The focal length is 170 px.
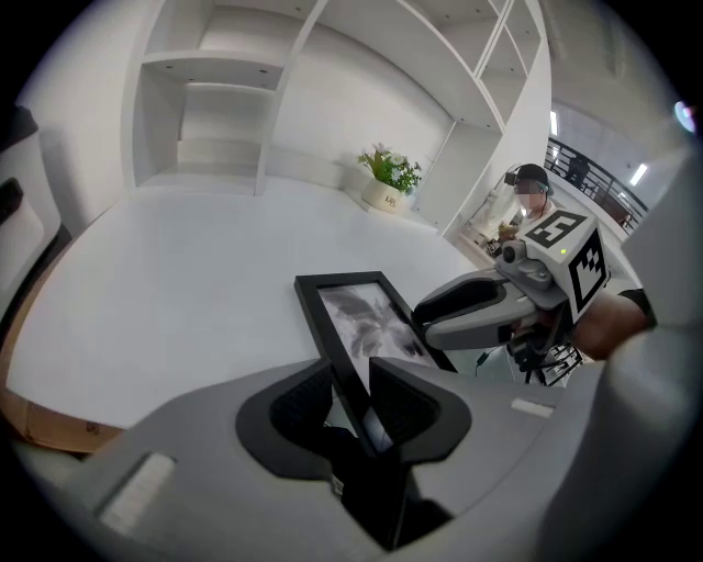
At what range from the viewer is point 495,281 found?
5.65 inches

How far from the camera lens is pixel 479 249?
1.057 metres

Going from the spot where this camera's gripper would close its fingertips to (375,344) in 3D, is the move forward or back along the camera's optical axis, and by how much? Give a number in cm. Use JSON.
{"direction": "forward", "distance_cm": 3.3}

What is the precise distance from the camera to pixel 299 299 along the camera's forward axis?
0.156 meters

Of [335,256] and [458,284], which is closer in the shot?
[458,284]

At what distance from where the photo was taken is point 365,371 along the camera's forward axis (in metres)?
0.126

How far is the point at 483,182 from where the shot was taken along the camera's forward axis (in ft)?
3.040

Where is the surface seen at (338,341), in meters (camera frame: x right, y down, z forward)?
(-0.010, 0.052, 0.132)

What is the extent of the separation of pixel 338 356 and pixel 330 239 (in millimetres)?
195

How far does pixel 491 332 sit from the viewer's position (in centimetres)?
10.8

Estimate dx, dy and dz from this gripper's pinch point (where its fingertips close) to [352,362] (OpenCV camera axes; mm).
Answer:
(-7, 14, 16)

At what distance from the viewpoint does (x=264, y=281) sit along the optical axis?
15.7 cm

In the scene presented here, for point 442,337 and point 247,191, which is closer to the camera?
point 442,337

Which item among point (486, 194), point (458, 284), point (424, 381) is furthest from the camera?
point (486, 194)

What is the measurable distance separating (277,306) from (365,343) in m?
0.086

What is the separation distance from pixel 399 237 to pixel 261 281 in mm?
354

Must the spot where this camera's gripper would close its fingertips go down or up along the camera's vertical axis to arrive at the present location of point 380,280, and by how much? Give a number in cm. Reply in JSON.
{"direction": "up", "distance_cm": 5.2}

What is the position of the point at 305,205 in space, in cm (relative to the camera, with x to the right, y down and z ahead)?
(-10.1, -16.5, 34.5)

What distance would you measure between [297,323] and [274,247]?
115 mm

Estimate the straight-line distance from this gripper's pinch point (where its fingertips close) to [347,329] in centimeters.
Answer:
3.7

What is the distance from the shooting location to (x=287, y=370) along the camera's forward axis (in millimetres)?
85

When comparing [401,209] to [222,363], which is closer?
[222,363]

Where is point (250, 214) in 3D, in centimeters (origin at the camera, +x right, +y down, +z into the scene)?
(-16.5, -10.7, 23.9)

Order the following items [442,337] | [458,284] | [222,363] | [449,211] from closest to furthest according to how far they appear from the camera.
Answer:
1. [222,363]
2. [442,337]
3. [458,284]
4. [449,211]

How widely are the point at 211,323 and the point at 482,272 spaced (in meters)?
0.278

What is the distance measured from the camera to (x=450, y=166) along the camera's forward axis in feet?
1.949

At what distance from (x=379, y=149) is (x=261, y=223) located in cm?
41.5
